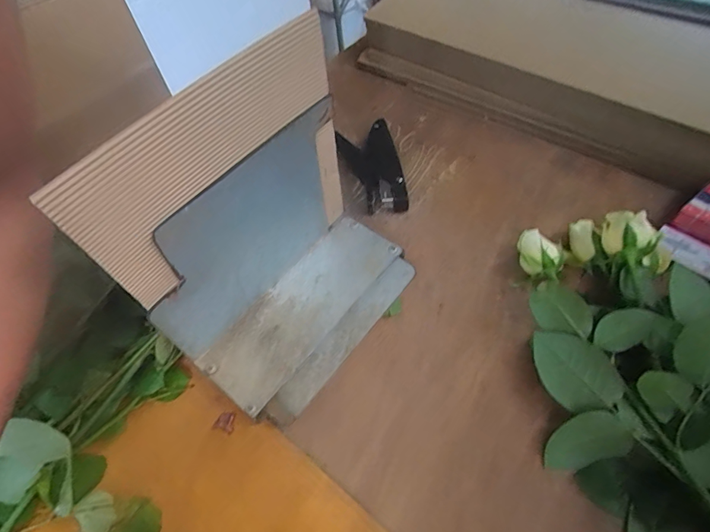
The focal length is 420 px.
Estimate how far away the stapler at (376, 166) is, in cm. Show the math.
Edges: (374, 121), (405, 212)
Physical span ≈ 12.3 cm
Span in the image = √((405 − 374)² + (212 − 121)²) = 96 px
Depth = focal length × physical span ÷ span in the image = 420 × 12.3 ÷ 96 = 53.8 cm
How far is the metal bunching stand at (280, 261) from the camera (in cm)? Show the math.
Edges: (333, 134), (148, 318)
Physical span ≈ 22.1 cm
Span in the image = √((333 − 148)² + (318 − 134)²) = 261 px
Depth = focal length × physical span ÷ span in the image = 420 × 22.1 ÷ 261 = 35.6 cm
